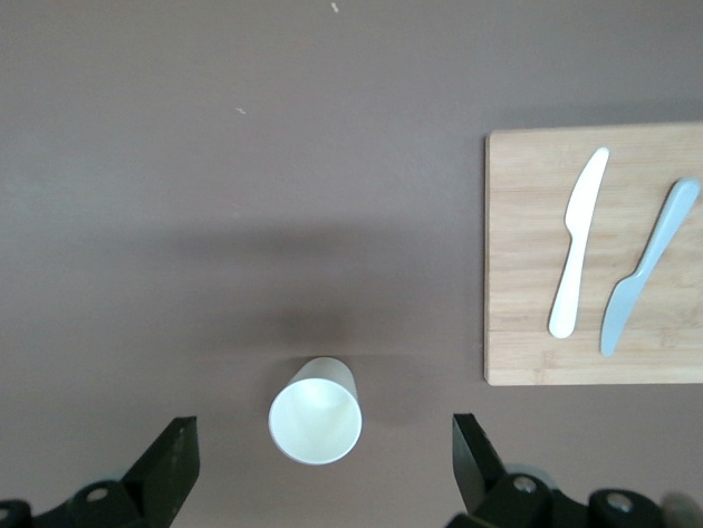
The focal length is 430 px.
What's the camera depth reading for pixel <83, 429>? A rough figure will do.
18 inches from the camera.
Find the distance between pixel <83, 429> and pixel <29, 282>. A rough figure will do.
Around 6 inches.
What's the camera depth reading for pixel <272, 344>? A rough figure will do.
It's 17 inches away.
How far away from the viewer does pixel <441, 30> sit? A rough figure will do.
Roughly 15 inches.
Checking: how far is pixel <441, 30> from pixel <629, 127>? A rough figure will do.
Close to 7 inches.
